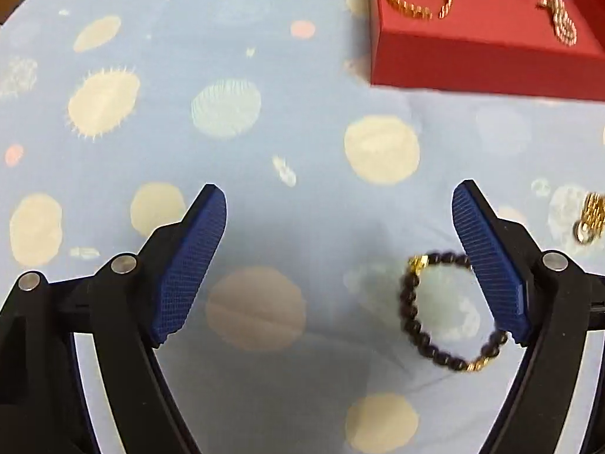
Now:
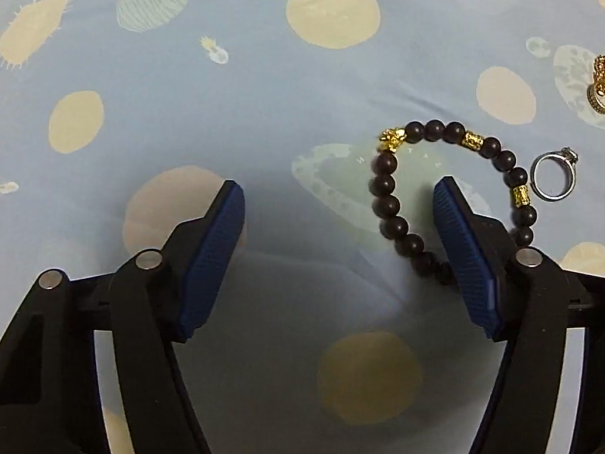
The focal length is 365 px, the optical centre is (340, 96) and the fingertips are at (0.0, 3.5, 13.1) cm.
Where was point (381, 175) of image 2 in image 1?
[406, 289]
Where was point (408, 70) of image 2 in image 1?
[436, 206]
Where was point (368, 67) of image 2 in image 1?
[406, 202]
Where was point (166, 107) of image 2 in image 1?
[243, 216]
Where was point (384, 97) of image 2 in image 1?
[415, 228]
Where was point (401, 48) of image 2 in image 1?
[433, 186]
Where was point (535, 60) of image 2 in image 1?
[536, 200]
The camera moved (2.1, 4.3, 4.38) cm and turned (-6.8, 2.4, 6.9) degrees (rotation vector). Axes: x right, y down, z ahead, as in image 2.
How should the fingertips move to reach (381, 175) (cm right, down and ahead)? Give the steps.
Same point in image 1: (406, 289)
Lens distortion: too large to triangulate
Estimated depth ≈ 12.7 cm
Right of the camera = (x - centre x) · depth / focal length = (381 - 340) · 12.7 / 365 = 1.4 cm
Down from the camera = (y - centre y) · depth / focal length = (175 - 96) · 12.7 / 365 = 2.7 cm
Offset = (right, down, depth) - fingertips = (1.4, 2.7, 12.7) - (0.0, 3.5, 13.1) = (1.4, -0.8, -0.4) cm
Between the fingers? yes
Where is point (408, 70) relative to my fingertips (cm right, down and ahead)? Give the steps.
Same point in image 1: (436, 206)
Lens distortion: too large to triangulate
Estimated depth ≈ 15.4 cm
Right of the camera = (x - centre x) · depth / focal length = (408 - 340) · 15.4 / 365 = 2.9 cm
Down from the camera = (y - centre y) · depth / focal length = (70 - 96) · 15.4 / 365 = -1.1 cm
Offset = (right, down, depth) - fingertips = (2.9, -1.1, 15.4) - (0.0, 3.5, 13.1) = (2.9, -4.6, 2.3) cm
Between the fingers? no
